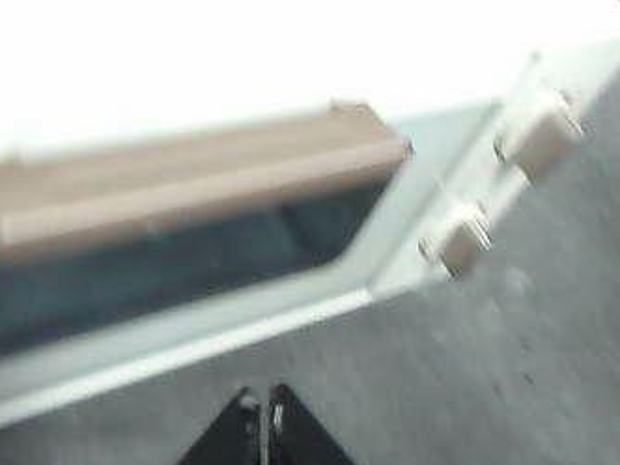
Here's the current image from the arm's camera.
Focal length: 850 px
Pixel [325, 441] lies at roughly 98 mm from the camera.
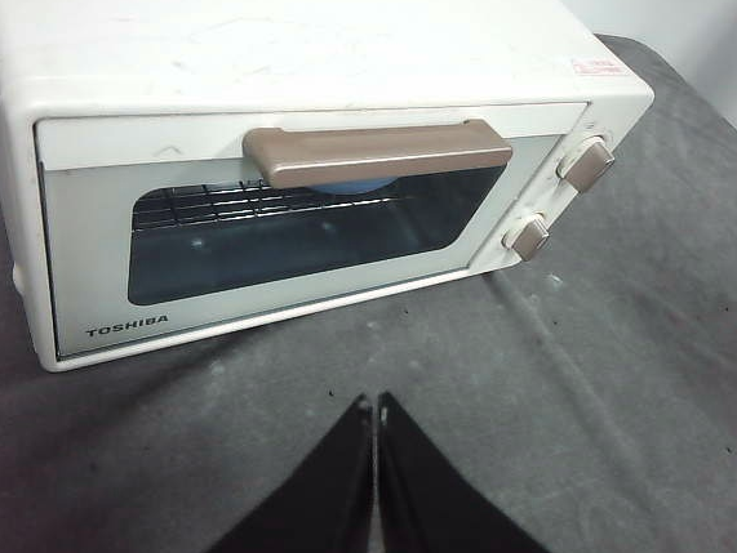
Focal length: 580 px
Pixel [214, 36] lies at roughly 245 mm from the camera.
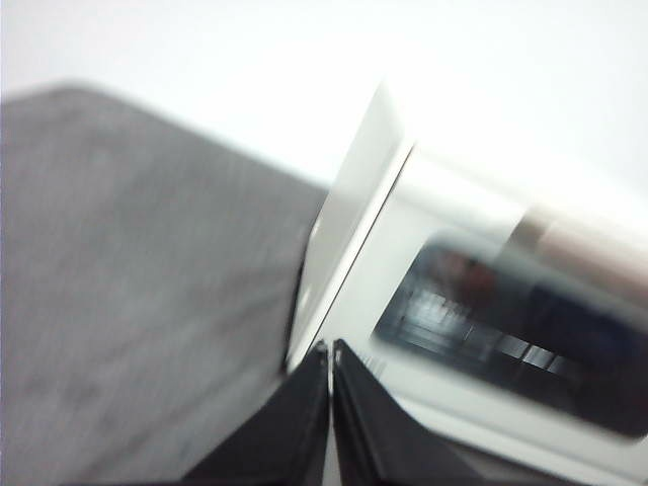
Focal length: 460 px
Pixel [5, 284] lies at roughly 311 mm from the camera.
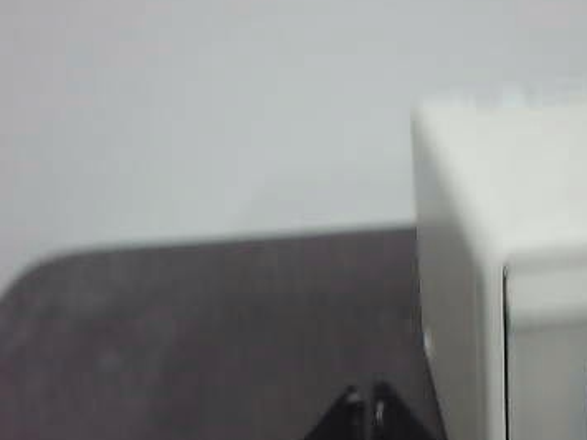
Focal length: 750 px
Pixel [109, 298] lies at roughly 696 mm from the camera.
